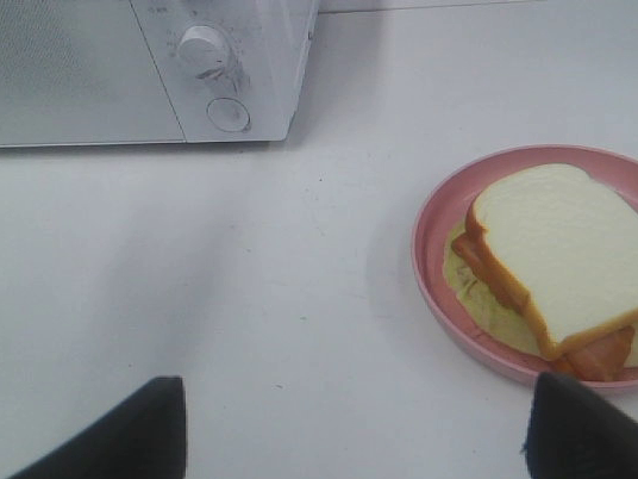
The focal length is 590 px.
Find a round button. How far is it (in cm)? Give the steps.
Location: (227, 114)
Endpoints: (207, 115), (249, 115)
Size in the image = 249 - 207 = 42 px
Real size ~ 3.6 cm
Distance = focal length * real size / size in the image = 590 * 3.6 / 42 = 50.6 cm
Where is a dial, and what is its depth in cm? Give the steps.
Location: (202, 49)
Endpoints: (176, 51), (230, 51)
Size in the image = 230 - 176 = 54 px
Real size ~ 3.9 cm
Distance = focal length * real size / size in the image = 590 * 3.9 / 54 = 42.6 cm
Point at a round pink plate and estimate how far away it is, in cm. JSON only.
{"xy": [441, 226], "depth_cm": 44.7}
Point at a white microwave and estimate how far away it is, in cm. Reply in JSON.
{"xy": [83, 72], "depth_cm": 48.6}
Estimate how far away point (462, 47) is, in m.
0.63
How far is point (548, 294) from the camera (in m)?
0.36
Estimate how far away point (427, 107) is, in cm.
57.0
